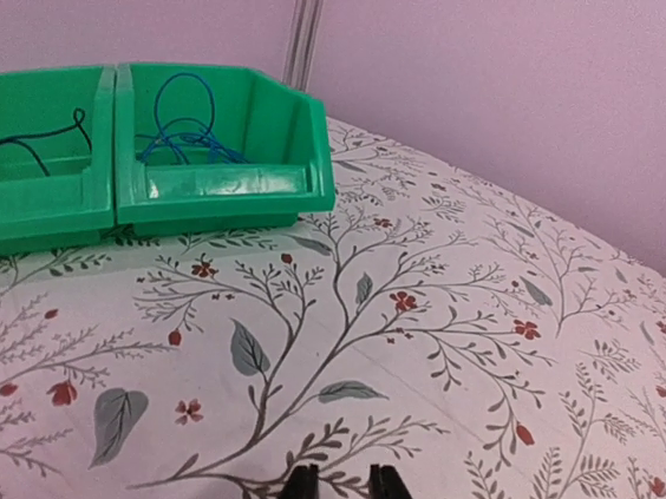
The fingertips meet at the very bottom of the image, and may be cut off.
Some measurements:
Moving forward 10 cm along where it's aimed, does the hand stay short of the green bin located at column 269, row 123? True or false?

true

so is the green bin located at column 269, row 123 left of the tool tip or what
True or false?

true

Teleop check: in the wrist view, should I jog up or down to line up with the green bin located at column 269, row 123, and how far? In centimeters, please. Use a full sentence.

The TCP, moving up or down in the tool frame to center on the green bin located at column 269, row 123, needs to go 7.0 cm up.

